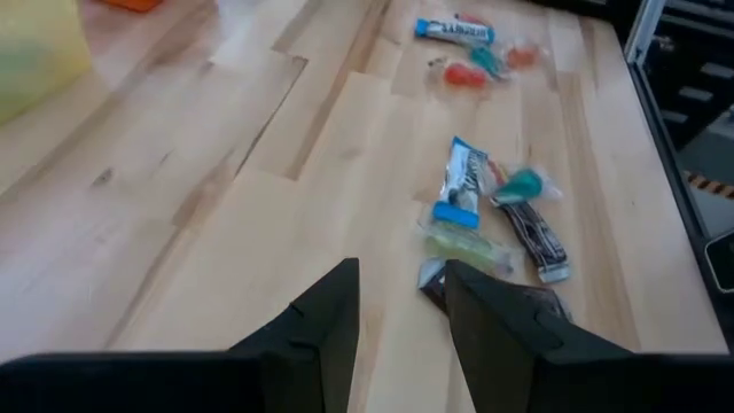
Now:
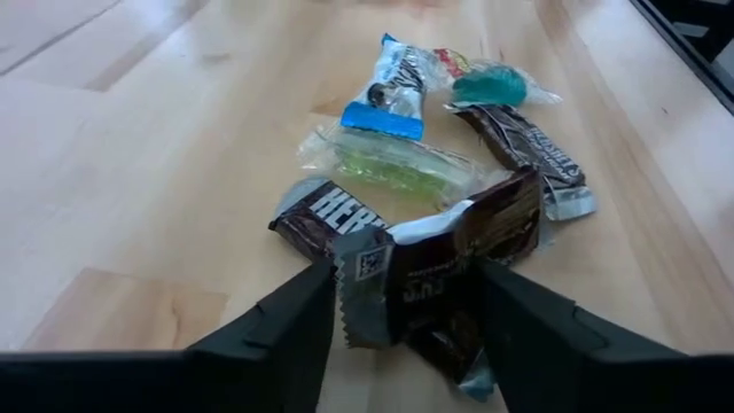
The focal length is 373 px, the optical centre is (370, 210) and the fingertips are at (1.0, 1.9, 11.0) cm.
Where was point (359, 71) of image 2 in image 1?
[437, 162]
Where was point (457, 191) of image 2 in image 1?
[494, 266]
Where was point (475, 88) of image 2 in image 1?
[509, 189]
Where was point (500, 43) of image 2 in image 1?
[530, 140]
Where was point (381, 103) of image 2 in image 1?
[456, 202]
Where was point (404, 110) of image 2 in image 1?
[468, 207]
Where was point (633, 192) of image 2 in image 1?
[595, 264]
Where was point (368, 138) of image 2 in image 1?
[449, 228]
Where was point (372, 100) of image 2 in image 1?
[451, 201]
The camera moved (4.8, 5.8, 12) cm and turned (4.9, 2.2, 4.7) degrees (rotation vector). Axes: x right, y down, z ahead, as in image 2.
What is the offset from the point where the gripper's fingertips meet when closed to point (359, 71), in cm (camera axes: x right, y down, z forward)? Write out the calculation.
Same point in image 1: (437, 162)
Lens distortion: small
Corrected for the turn = (437, 162) rotated by (-4.9, -2.2, -4.7) degrees = (419, 190)
Parallax in y = 190 - 71 = 119 px
Pixels from centre = 190 - 210 = -20 px
Depth = (focal length * move down - pixels from centre * move ahead) / parallax = (373 * 5.8 - (-20) * 12) / 119 = (2163.4 - (-240)) / 119 = 2403.4 / 119 = 20.2 cm
Right of the camera = (x - centre x) * depth / focal length = (359 - 370) * 20.2 / 373 = -0.6 cm
Down from the camera = (y - centre y) * depth / focal length = (71 - 210) * 20.2 / 373 = -7.5 cm
Offset = (right, down, depth) - fingertips = (-0.6, -7.5, 20.2) - (1.0, 1.9, 11.0) = (-1.6, -9.4, 9.2) cm
Between the fingers? no
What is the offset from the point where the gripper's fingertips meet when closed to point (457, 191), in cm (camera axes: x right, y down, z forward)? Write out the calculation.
Same point in image 1: (494, 266)
Lens distortion: small
Corrected for the turn = (494, 266) rotated by (-4.9, -2.2, -4.7) degrees = (486, 288)
Parallax in y = 288 - 191 = 97 px
Pixels from centre = 288 - 210 = 78 px
Depth = (focal length * move down - pixels from centre * move ahead) / parallax = (373 * 5.8 - 78 * 12) / 97 = (2163.4 - 936) / 97 = 1227.4 / 97 = 12.7 cm
Right of the camera = (x - centre x) * depth / focal length = (457 - 370) * 12.7 / 373 = 3.0 cm
Down from the camera = (y - centre y) * depth / focal length = (191 - 210) * 12.7 / 373 = -0.6 cm
Offset = (right, down, depth) - fingertips = (3.0, -0.6, 12.7) - (1.0, 1.9, 11.0) = (2.0, -2.5, 1.7) cm
Between the fingers? no
